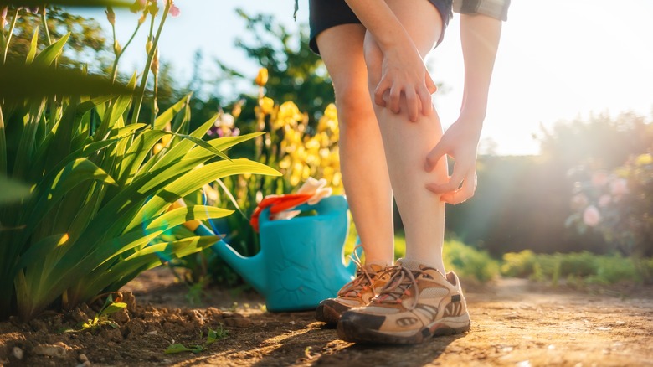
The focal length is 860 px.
1. Check whether the hiking shoe at (409, 307) lies at a greater depth than the blue watering can at (298, 257). Write 1 for yes and 0 for no.
0
2. Please tell me the depth of the long green leaf at (196, 183) as seen from the camera. Use a full sentence.
From where the picture was taken, the long green leaf at (196, 183) is about 178 cm away.
3. Is distance camera to the point at (87, 242) smaller than 230 cm? Write 1 for yes and 0 for no.
1
